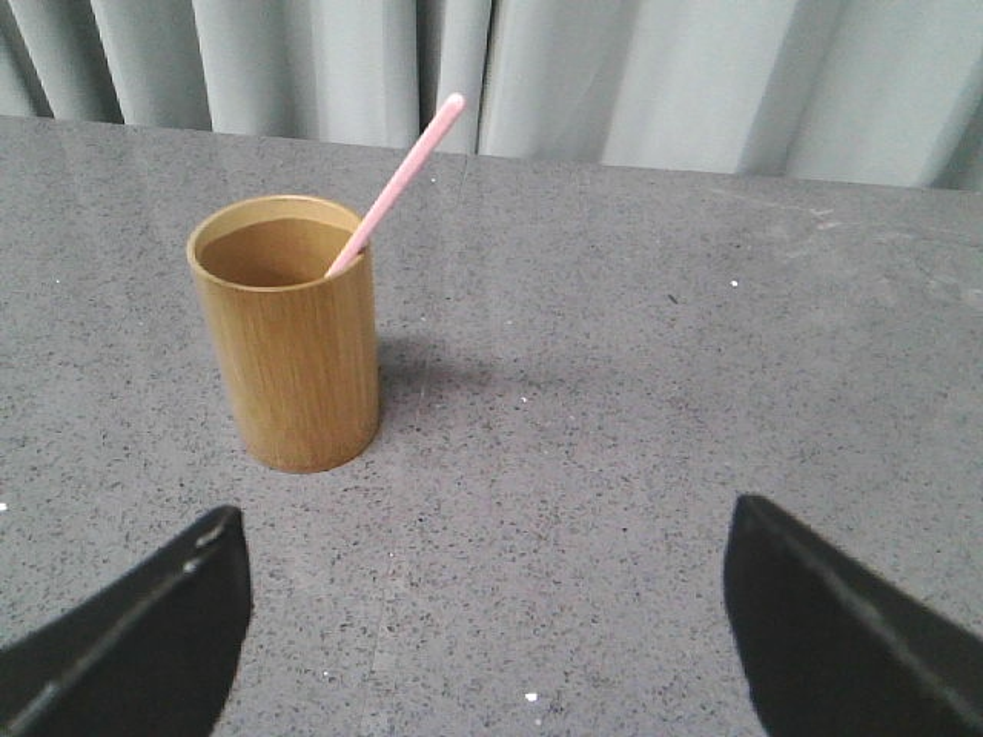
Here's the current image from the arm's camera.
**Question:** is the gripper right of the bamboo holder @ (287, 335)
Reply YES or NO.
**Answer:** YES.

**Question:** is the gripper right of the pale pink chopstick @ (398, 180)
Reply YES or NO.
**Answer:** YES.

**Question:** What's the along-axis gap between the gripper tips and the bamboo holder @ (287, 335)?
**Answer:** 226 mm.

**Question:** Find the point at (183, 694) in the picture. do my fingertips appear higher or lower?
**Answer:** Higher.

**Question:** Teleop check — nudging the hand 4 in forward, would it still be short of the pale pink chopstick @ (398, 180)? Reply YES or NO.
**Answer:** YES.

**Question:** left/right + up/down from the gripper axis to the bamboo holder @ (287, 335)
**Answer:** Left by 95 mm, down by 43 mm.

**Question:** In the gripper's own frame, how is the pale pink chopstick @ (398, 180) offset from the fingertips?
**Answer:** Left by 42 mm, up by 26 mm, forward by 224 mm.

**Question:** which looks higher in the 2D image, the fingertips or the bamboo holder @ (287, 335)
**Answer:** The bamboo holder @ (287, 335).

